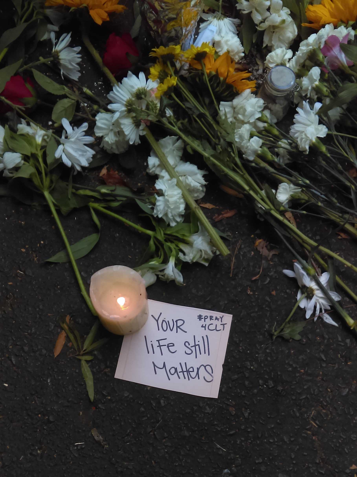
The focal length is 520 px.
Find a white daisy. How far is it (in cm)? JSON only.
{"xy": [313, 293], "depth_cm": 67.9}
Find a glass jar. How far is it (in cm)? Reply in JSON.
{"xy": [278, 90], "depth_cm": 66.7}
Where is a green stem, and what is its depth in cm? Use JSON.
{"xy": [187, 195], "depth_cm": 67.1}
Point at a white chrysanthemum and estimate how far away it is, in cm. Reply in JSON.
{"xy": [132, 101], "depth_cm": 64.1}
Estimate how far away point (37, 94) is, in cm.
70.7
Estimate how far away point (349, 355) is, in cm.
69.4
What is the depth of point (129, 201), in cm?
70.1
